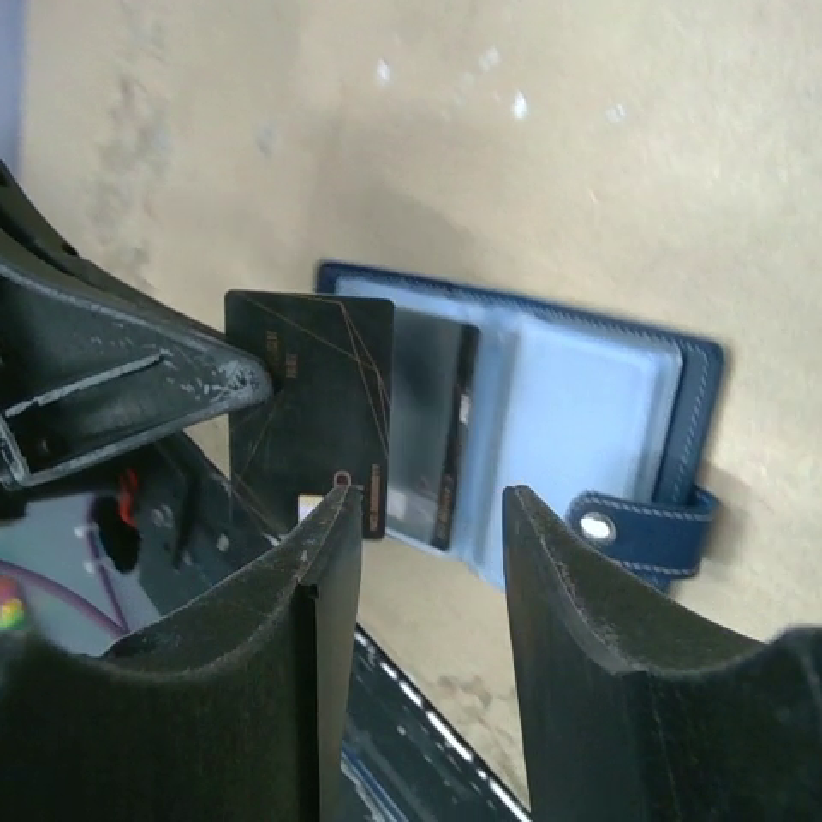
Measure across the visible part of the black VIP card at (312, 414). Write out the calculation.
Real size ≈ 4.9 cm
Edge pixels: (238, 412), (389, 417)
Apparent size = sqrt((389 - 238)^2 + (417 - 412)^2) = 151 px
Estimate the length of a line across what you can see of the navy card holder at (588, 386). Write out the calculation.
Real size ≈ 9.9 cm
Edge pixels: (482, 576), (533, 300)
Apparent size = sqrt((533 - 482)^2 + (576 - 300)^2) = 281 px
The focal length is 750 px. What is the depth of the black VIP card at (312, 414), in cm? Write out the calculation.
Depth = focal length * real size / apparent size = 750 * 4.9 / 151 = 24.3 cm
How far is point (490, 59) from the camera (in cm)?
24.8
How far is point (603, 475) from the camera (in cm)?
22.4
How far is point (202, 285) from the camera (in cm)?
40.4
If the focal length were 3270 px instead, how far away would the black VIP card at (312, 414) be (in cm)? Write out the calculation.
Depth = focal length * real size / apparent size = 3270 * 4.9 / 151 = 106.1 cm
